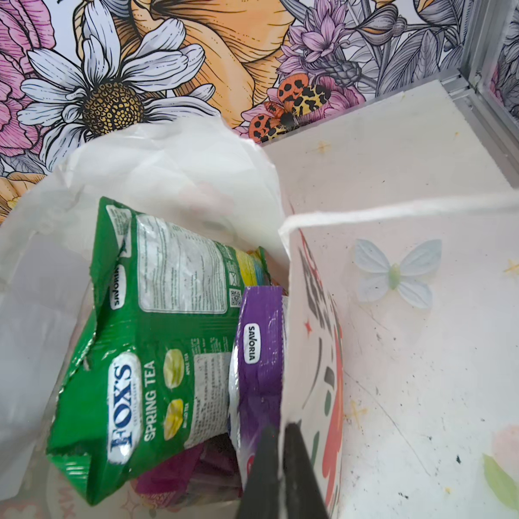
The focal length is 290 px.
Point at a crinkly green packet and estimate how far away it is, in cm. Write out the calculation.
Position in the image: (143, 397)
Edge pixels: (76, 344), (228, 389)
Size in the image = √((228 − 76)² + (389 − 344)²) = 159 px
True size ≈ 8.0 cm
Depth = focal length × true size / size in the image = 290 × 8.0 / 159 = 14.6 cm
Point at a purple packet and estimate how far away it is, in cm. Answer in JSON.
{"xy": [255, 377], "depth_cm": 16.6}
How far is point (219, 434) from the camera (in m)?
0.178
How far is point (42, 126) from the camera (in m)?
0.454
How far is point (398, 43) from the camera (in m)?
0.447
